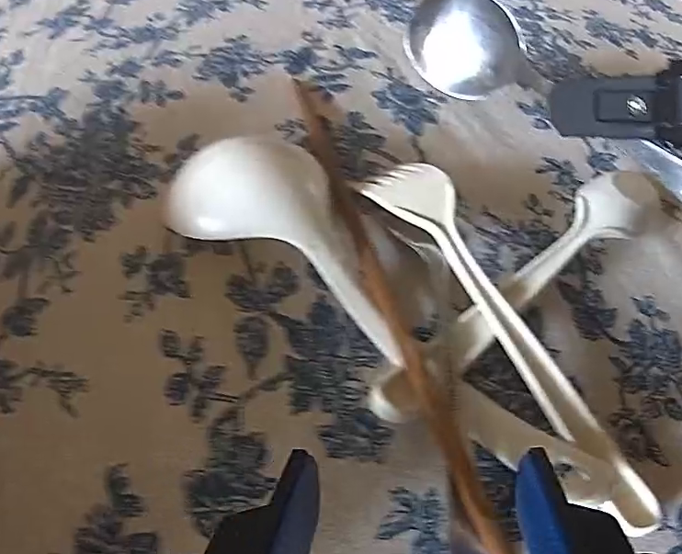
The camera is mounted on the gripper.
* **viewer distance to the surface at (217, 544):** 8 cm
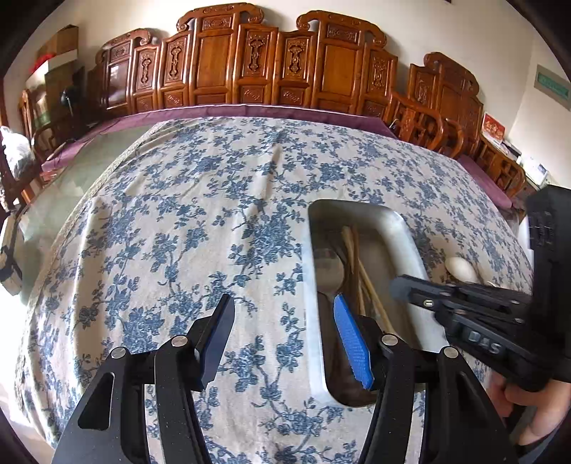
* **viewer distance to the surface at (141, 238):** 25 cm
